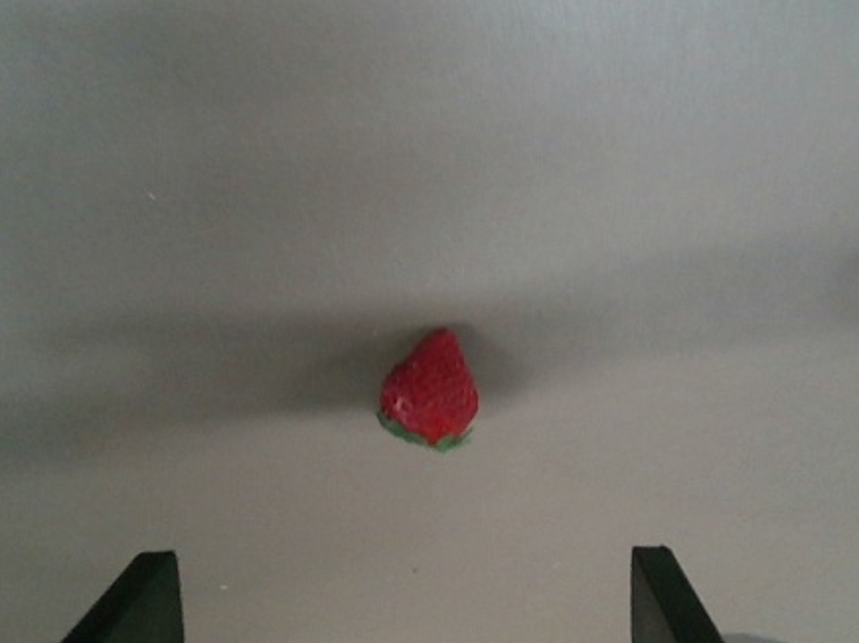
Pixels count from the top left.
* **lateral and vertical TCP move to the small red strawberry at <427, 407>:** Right by 0.2 cm, up by 1.3 cm
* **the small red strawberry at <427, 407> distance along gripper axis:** 7.3 cm
